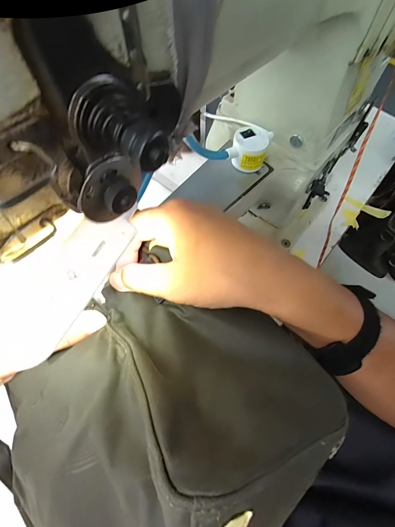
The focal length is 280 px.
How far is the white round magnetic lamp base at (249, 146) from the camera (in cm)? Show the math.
Edge pixels: (258, 126), (238, 170)
True size ≈ 5.2 cm
Apparent size = √((258 − 238)² + (170 − 126)²) = 48 px
Distance = focal length × true size / apparent size = 280 × 5.2 / 48 = 30.3 cm
